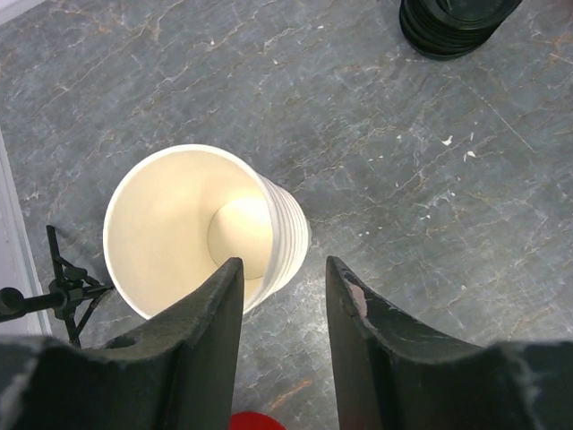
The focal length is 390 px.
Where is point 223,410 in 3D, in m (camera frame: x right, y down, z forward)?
(-0.017, 0.051, 0.101)

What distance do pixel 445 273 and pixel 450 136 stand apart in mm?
133

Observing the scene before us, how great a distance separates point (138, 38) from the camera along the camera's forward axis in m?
0.46

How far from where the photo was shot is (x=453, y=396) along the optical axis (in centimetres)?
4.2

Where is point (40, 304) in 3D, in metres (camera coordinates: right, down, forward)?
(-0.228, 0.083, 0.356)

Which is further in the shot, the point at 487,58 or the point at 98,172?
the point at 98,172

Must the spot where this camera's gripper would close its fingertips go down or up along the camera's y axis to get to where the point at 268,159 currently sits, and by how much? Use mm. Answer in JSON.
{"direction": "up", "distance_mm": 79}

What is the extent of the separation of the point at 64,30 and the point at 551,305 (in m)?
0.63

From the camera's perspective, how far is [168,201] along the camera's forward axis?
0.23 meters

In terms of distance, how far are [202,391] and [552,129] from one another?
0.40m

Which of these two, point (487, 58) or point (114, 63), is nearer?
point (487, 58)

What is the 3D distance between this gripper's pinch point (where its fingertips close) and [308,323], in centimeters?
26.8

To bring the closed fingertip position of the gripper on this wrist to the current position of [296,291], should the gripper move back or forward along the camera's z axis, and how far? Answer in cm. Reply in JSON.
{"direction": "forward", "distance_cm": 25.4}

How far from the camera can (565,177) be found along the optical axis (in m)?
0.35

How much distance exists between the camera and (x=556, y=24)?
360mm

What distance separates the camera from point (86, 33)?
1.565 feet

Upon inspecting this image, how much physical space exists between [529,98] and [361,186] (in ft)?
0.58

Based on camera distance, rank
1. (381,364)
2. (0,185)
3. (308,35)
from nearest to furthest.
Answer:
(381,364) → (308,35) → (0,185)

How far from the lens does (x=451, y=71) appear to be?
0.38 metres

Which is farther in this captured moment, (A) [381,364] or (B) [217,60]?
(B) [217,60]

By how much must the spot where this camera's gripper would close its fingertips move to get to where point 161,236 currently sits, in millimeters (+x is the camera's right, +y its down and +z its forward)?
(-72, -6, 77)

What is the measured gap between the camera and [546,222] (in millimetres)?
354

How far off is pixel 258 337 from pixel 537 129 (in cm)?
34.2

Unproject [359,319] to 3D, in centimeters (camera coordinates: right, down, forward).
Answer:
(1.6, 2.3, 8.5)

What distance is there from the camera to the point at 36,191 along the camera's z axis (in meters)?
0.48

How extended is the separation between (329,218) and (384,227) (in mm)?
56

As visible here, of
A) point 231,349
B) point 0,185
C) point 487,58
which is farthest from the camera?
point 0,185
